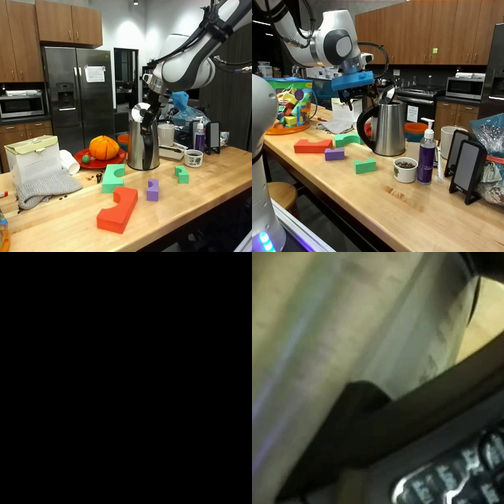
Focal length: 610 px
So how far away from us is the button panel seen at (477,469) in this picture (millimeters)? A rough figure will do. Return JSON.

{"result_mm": 157}

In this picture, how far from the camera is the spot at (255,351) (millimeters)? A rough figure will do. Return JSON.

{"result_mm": 181}

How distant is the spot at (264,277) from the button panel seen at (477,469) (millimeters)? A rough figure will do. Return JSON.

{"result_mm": 97}

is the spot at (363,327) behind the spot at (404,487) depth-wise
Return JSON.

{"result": true}

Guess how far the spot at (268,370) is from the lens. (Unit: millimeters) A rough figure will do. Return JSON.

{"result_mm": 177}

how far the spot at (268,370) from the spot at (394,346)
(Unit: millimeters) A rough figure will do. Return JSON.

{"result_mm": 49}

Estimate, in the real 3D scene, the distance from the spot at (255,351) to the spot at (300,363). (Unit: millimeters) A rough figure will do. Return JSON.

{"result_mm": 13}

